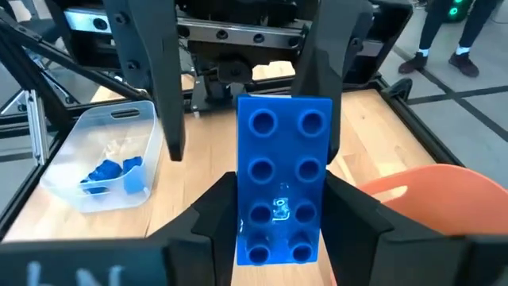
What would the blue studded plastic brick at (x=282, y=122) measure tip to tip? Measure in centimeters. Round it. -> I make the blue studded plastic brick at (x=282, y=122) about 6 cm.
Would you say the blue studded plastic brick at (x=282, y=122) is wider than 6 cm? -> no
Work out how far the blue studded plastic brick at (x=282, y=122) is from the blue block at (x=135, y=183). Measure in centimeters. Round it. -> Roughly 37 cm.
